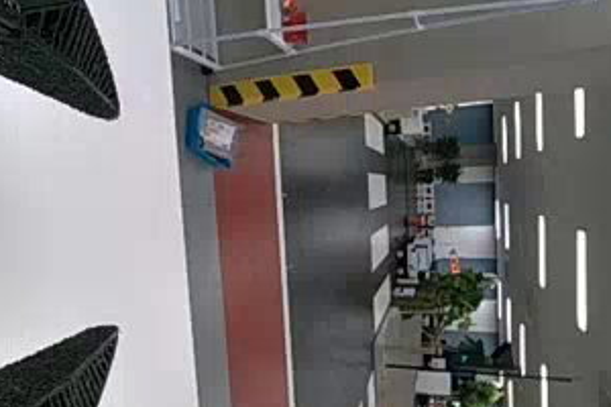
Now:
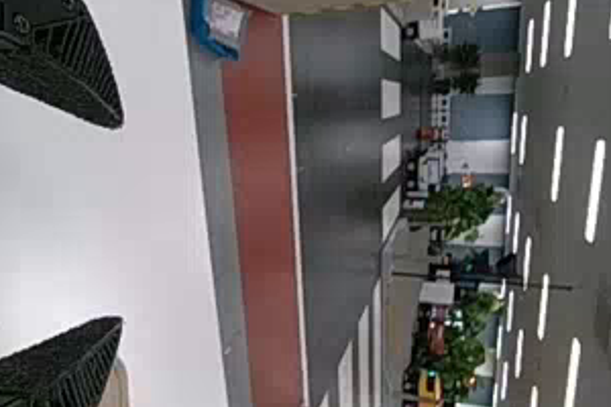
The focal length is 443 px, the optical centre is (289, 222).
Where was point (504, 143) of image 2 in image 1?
[489, 229]
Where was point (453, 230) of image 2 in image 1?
[445, 319]
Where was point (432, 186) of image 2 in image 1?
[422, 273]
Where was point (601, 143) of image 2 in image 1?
[581, 233]
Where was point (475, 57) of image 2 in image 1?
[455, 149]
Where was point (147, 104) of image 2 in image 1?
[144, 287]
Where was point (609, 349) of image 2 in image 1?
out of view
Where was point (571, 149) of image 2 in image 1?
[553, 238]
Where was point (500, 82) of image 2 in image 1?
[480, 171]
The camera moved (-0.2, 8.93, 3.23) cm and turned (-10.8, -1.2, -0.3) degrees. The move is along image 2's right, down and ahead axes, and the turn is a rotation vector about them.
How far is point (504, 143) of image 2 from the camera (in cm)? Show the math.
Match in image 1: (489, 229)
Lens distortion: small
Without the rotation = (489, 229) rotated by (10.8, 1.2, 0.3) degrees = (504, 145)
Shift in y = 145 - 143 = 2 px, too small to triangulate
Depth ≈ 1367.4 cm
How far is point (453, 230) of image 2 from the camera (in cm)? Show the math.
Match in image 1: (445, 319)
Lens distortion: small
Without the rotation = (445, 319) rotated by (10.8, 1.2, 0.3) degrees = (451, 235)
Shift in y = 235 - 230 = 5 px, too small to triangulate
Depth ≈ 845.5 cm
